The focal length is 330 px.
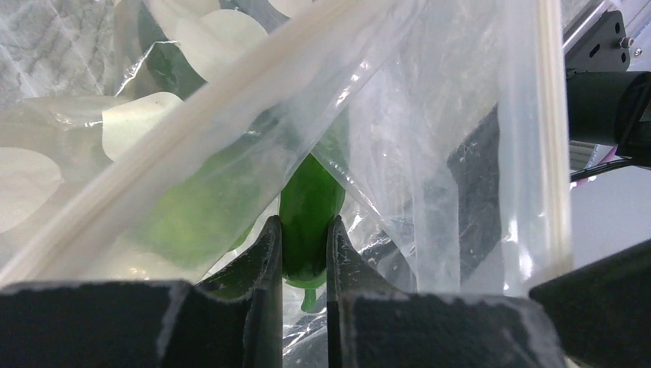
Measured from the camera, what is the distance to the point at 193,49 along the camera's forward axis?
18.6 cm

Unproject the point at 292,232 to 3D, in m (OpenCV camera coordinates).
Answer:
(-0.012, 0.017, 0.123)

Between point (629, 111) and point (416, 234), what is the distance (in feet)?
0.629

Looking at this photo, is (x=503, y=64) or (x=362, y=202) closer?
(x=362, y=202)

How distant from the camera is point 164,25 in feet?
0.597

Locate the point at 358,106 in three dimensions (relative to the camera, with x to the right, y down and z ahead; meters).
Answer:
(0.025, -0.059, 0.246)

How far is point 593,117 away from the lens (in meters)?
0.273

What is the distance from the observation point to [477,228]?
32.9 cm

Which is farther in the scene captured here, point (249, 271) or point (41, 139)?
point (41, 139)

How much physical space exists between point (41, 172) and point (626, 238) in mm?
663

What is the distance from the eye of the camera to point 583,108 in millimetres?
279

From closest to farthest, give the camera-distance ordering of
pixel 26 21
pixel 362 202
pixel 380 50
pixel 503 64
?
pixel 26 21, pixel 380 50, pixel 362 202, pixel 503 64

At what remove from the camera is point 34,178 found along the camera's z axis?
18.1 cm

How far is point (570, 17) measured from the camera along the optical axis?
12.06 inches

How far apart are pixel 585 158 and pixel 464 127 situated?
0.193 metres

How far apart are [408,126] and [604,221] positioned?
35.7 cm

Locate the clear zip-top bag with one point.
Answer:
(430, 115)

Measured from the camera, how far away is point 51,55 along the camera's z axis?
0.167 m
